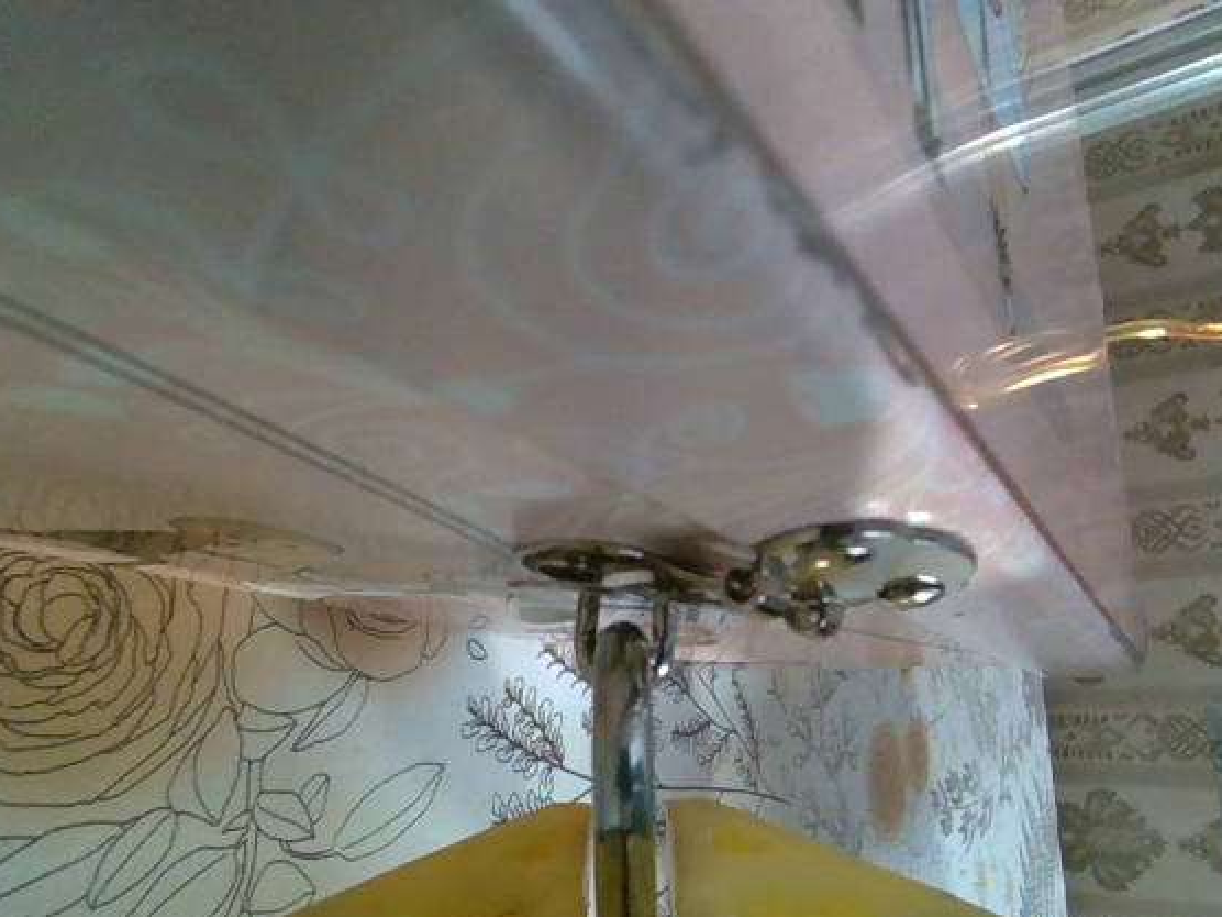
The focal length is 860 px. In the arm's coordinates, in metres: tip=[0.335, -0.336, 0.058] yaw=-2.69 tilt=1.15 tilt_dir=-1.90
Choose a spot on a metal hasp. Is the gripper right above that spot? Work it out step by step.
Metal hasp: pixel (847, 566)
Spot straight below the gripper: (381, 828)
Gap right in the picture ≈ -0.031 m, after correcting for the viewing angle (in raw pixels, the point is right of the landing spot)
Gap up in the picture ≈ 0.021 m
Picture right, in the arm's axes = (cos(yaw), sin(yaw)) = (cos(-2.69), sin(-2.69)) = (-0.900, -0.436)
Picture up, in the arm's axes = (-sin(yaw), cos(yaw)) = (0.436, -0.900)
Move = gap right * picture right + gap up * picture up = -0.031 * (-0.900, -0.436) + 0.021 * (0.436, -0.900) = (0.037, -0.005) m
Target = tip + move = (0.335, -0.336) + (0.037, -0.005) = (0.372, -0.341) m
Distance to move = sqrt(0.037^2 + (-0.005)^2) = 0.037 m
Lined up (within 0.02 m)? 0.037 >= 0.02, so no
